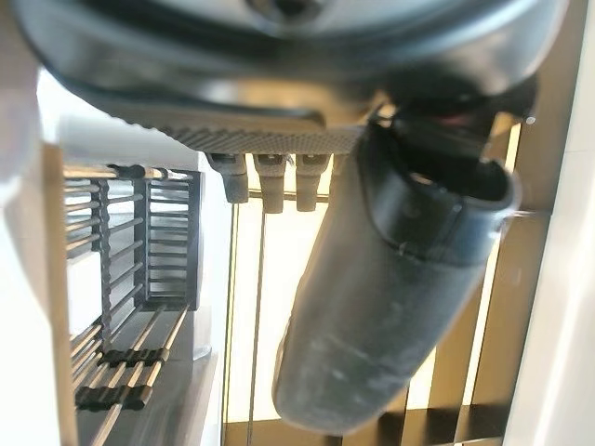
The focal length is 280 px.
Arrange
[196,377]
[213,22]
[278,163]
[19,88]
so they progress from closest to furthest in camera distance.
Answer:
[213,22], [19,88], [278,163], [196,377]

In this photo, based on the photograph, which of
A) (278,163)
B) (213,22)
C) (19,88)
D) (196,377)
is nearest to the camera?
(213,22)

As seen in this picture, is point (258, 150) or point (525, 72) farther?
point (258, 150)

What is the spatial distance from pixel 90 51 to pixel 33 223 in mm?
63

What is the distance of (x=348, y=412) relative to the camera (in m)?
0.070

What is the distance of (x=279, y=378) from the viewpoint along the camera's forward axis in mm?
80

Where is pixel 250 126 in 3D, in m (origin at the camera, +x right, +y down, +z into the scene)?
(-0.013, -0.023, 0.061)

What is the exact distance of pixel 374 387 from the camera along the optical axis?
0.064 meters

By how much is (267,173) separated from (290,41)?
0.089 meters

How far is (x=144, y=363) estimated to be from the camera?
0.294m

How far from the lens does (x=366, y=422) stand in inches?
2.91

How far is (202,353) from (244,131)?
483 mm

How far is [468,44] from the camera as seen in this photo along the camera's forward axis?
42mm

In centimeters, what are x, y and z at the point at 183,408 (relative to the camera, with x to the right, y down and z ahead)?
(-16.4, 22.5, 37.0)

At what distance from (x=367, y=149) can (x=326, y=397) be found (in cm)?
5.8

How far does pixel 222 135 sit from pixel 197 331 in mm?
455

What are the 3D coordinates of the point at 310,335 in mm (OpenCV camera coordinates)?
(0, 23, 65)

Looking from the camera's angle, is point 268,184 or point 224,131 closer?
point 224,131

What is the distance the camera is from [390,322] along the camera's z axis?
2.17 inches

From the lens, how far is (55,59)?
4.6 cm

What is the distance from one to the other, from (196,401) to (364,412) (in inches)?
15.92

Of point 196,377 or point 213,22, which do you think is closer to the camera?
point 213,22

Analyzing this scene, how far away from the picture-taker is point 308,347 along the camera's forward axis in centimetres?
6.6
